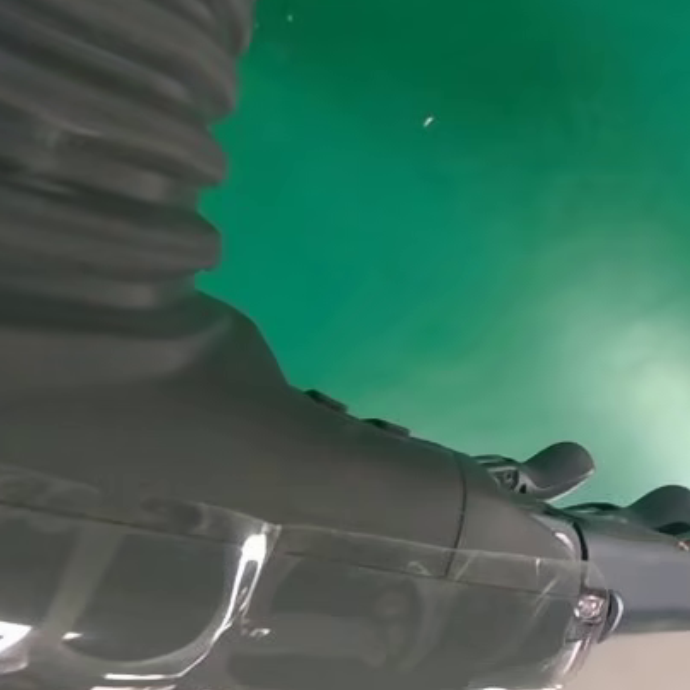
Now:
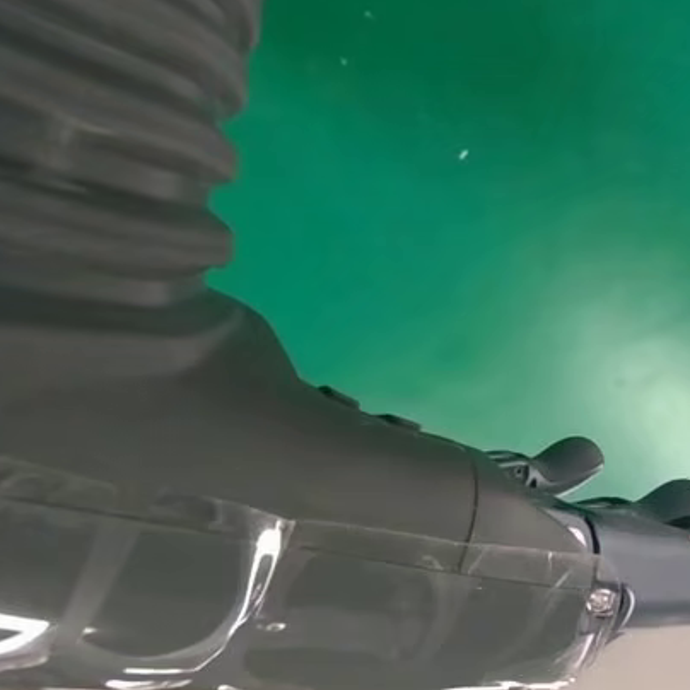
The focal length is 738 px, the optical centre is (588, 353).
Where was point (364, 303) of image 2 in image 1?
[339, 287]
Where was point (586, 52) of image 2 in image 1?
[562, 21]
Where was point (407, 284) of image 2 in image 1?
[383, 267]
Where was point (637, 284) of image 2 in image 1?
[624, 267]
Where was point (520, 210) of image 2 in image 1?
[498, 190]
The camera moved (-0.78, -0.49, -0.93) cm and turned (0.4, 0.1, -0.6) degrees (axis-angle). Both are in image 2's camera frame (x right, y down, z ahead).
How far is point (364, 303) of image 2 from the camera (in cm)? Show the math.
In image 1: (339, 287)
Lens distortion: small
Corrected for the turn = (339, 287) rotated by (-0.4, -0.1, 0.6) degrees = (338, 290)
Disparity in x = 338 − 364 = -26 px
Pixels from centre = 338 − 588 = -250 px
Depth = (focal length × move right − pixels from centre × move ahead) / disparity = (738 × (-0.78) − (-250) × (-0.93)) / (-26) = (-575.64 − 232.5) / (-26) = -808.14 / (-26) = 31.1 cm
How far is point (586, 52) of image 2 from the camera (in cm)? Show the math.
In image 1: (562, 21)
Lens distortion: small
Corrected for the turn = (562, 21) rotated by (-0.4, -0.1, 0.6) degrees = (564, 27)
Disparity in y = 27 − 52 = -25 px
Pixels from centre = 27 − 353 = -326 px
Depth = (focal length × move down − pixels from centre × move ahead) / disparity = (738 × (-0.49) − (-326) × (-0.93)) / (-25) = (-361.62 − 303.18) / (-25) = -664.8 / (-25) = 26.6 cm
